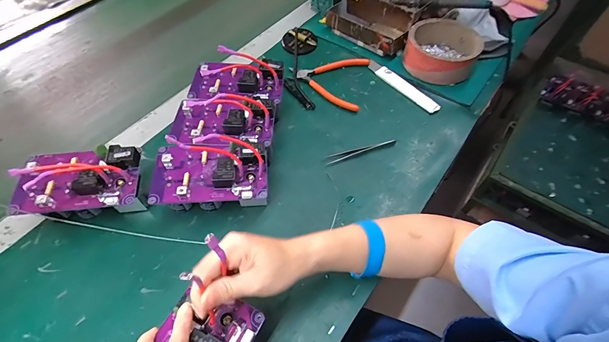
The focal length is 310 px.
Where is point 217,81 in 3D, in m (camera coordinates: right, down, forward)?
(-0.131, -0.134, 0.471)

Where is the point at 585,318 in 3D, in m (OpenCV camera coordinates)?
(0.182, 0.096, 0.203)

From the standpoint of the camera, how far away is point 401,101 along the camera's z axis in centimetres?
53.6

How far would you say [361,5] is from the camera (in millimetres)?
593

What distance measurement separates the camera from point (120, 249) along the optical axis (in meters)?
0.390

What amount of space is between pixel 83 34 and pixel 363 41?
1.906ft

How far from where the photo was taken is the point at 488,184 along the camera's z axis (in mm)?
954

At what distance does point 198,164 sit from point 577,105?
1.308m

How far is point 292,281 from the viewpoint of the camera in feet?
0.900

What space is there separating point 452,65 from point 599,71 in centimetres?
109.8

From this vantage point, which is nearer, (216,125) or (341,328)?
(341,328)

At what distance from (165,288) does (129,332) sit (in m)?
0.054

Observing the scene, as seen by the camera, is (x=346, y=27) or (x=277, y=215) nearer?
(x=277, y=215)

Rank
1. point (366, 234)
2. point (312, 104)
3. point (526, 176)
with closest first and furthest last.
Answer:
point (366, 234)
point (312, 104)
point (526, 176)

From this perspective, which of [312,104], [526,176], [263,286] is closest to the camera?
[263,286]

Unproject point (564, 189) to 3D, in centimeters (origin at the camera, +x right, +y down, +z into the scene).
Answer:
(77.8, 5.7, 94.2)

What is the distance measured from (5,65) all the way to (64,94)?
15.2cm

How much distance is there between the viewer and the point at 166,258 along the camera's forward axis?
1.251ft

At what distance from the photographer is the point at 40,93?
0.561m

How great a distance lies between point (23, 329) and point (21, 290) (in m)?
0.047

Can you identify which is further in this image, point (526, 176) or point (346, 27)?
point (526, 176)

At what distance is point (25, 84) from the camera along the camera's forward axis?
57.1 cm

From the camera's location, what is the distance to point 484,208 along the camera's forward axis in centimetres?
108.2
